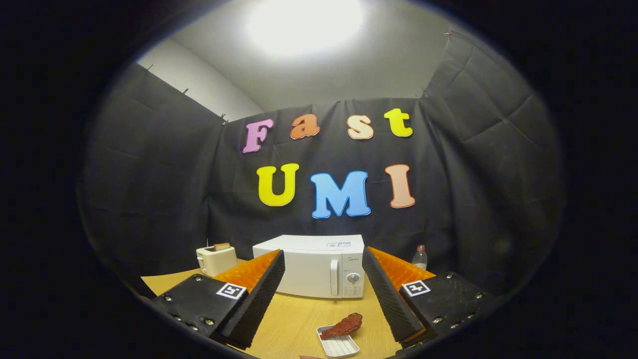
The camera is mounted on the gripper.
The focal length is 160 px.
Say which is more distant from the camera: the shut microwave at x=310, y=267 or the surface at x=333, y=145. surface at x=333, y=145
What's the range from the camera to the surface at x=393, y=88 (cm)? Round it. 188
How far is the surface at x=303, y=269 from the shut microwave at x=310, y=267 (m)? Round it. 0.03
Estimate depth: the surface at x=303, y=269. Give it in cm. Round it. 47
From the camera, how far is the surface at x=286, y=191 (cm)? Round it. 101
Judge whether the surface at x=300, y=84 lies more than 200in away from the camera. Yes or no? No.
